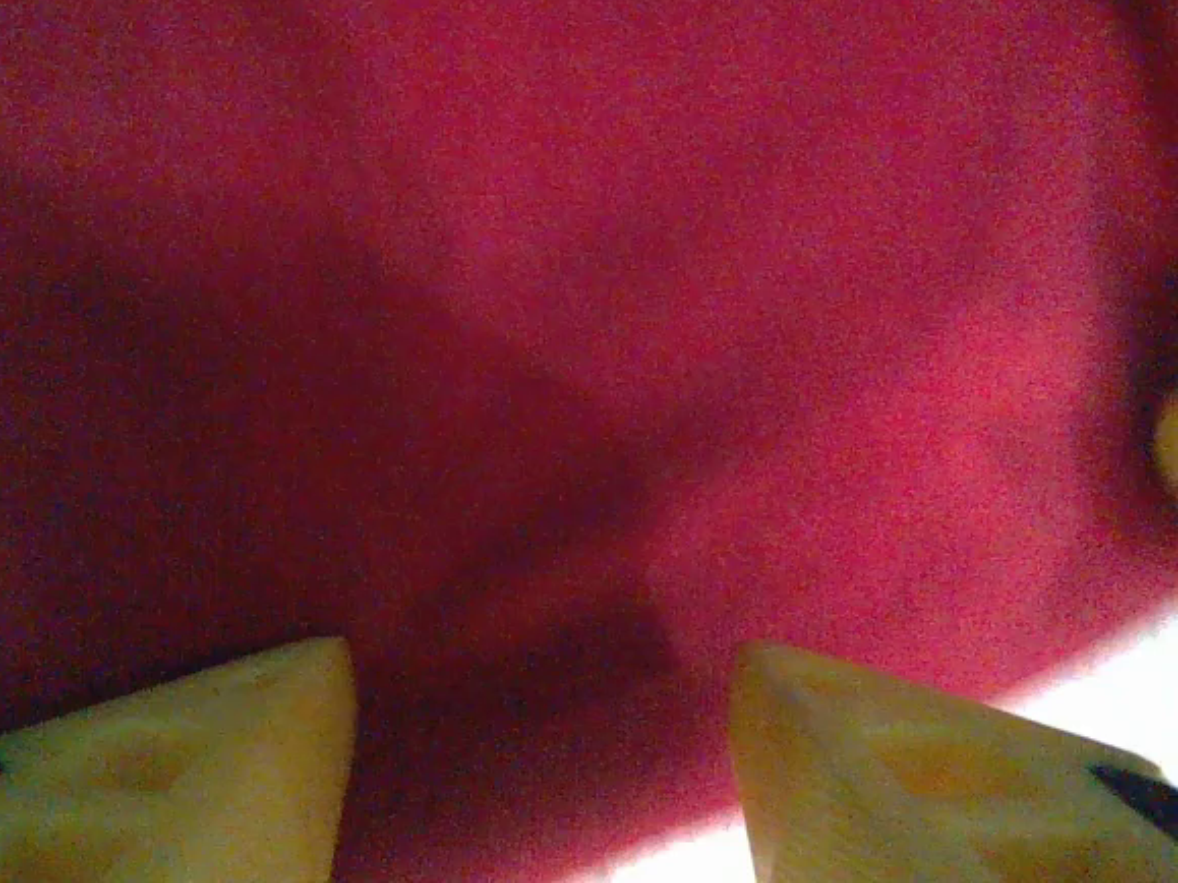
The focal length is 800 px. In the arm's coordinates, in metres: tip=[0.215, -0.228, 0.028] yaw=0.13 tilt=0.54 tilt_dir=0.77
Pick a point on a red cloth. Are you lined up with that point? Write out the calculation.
Red cloth: at (527, 273)
Spot straight below the gripper: (518, 664)
Gap right in the image ≈ 0.002 m
Gap up in the image ≈ 0.048 m
Image right, in the arm's axes = (cos(yaw), sin(yaw)) = (cos(0.13), sin(0.13)) = (0.992, 0.130)
Image up, in the arm's axes = (-sin(yaw), cos(yaw)) = (-0.130, 0.992)
Move = gap right × image right + gap up × image up = 0.002 × (0.992, 0.130) + 0.048 × (-0.130, 0.992) = (-0.004, 0.048) m
Goal = tip + move = (0.215, -0.228) + (-0.004, 0.048) = (0.211, -0.180) m
Length of the move = √((-0.004)² + 0.048²) = 0.048 m
Lined up (within 0.02 m)? 0.048 ≥ 0.02, so no
